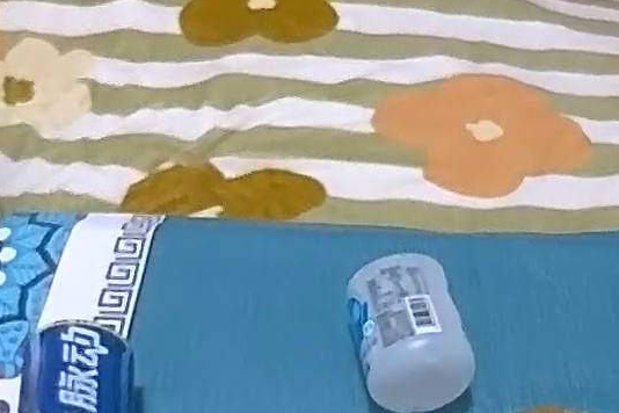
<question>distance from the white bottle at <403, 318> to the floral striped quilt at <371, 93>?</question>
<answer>about 67.3 centimeters</answer>
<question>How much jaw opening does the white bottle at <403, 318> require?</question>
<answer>about 5.7 centimeters</answer>
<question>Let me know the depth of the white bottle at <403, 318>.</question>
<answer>about 38.3 centimeters</answer>
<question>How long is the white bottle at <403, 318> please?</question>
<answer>about 9.1 centimeters</answer>
